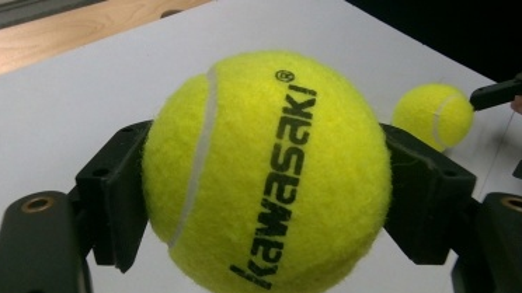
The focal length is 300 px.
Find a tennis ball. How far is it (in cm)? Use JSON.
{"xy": [265, 173], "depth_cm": 6.8}
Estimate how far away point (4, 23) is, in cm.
133.4
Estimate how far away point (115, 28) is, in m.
0.377
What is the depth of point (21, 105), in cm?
25.3
